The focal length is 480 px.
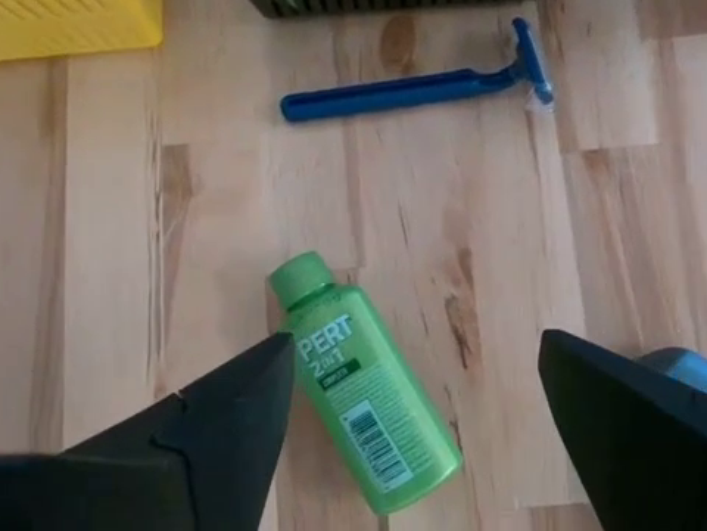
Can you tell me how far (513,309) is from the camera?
0.635 ft

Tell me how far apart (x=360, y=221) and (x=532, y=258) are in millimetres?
74

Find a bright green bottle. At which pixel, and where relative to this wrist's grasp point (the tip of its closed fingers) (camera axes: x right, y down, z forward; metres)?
[360,382], offset (-0.014, 0.023, 0.062)

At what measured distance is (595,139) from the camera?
0.20 m

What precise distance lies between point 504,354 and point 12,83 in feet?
0.83

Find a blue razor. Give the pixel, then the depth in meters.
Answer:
(416, 89), 0.203 meters

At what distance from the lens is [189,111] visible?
21.8cm

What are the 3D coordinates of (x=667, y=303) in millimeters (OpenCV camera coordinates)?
(129, 15, 188)

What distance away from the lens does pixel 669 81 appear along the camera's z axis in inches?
7.93

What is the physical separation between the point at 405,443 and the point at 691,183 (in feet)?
0.53

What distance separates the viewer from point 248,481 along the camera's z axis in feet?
0.26

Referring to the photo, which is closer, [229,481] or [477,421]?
[229,481]

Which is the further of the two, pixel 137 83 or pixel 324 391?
pixel 137 83

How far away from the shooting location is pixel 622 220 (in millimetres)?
195

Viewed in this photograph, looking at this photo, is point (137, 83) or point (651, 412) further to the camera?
point (137, 83)

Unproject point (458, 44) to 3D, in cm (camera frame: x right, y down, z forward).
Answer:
(4.8, -9.9, 21.2)

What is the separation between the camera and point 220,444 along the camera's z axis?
0.07 m

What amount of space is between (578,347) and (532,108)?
14.6 cm

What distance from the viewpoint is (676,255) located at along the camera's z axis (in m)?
0.19
